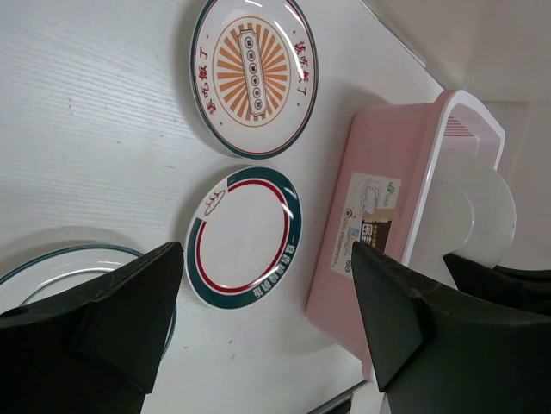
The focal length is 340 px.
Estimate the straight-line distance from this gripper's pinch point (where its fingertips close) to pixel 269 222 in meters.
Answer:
0.286

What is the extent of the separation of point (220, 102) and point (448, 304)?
12.35 inches

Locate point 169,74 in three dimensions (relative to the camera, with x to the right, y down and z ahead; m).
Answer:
(-0.099, -0.125, 0.305)

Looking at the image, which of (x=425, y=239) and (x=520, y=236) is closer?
(x=425, y=239)

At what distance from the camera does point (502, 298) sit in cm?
38.7

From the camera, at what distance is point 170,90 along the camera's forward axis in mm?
309

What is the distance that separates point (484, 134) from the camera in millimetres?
586

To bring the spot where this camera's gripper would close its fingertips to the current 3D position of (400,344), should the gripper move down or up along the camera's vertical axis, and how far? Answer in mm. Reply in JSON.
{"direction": "down", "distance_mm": 19}

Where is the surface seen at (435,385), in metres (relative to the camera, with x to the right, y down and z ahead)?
(0.034, 0.038, 0.073)

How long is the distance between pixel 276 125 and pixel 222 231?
14.2 centimetres

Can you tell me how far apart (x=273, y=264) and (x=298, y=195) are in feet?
0.332

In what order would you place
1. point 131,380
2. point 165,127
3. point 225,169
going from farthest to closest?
point 225,169 → point 165,127 → point 131,380

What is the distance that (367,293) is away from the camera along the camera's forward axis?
12.2 cm

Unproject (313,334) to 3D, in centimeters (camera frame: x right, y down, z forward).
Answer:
(6.3, 21.5, 59.1)

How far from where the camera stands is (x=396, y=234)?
0.430m

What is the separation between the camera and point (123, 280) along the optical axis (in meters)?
0.098

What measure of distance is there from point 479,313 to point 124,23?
0.313 metres

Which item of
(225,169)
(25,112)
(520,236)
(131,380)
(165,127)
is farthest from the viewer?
(520,236)

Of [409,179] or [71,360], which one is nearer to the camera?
[71,360]

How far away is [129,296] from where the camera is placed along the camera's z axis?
0.321ft

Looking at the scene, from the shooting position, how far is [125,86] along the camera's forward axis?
0.924 feet

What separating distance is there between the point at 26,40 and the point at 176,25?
0.118 meters

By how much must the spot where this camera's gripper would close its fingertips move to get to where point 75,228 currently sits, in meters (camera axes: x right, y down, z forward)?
(-0.164, -0.003, 0.131)

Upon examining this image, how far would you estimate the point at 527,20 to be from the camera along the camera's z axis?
0.453 metres

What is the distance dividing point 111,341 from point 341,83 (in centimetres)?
46.8

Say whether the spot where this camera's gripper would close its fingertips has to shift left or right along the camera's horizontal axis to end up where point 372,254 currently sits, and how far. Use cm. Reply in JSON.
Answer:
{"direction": "right", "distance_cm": 4.0}

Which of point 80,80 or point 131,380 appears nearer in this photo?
point 131,380
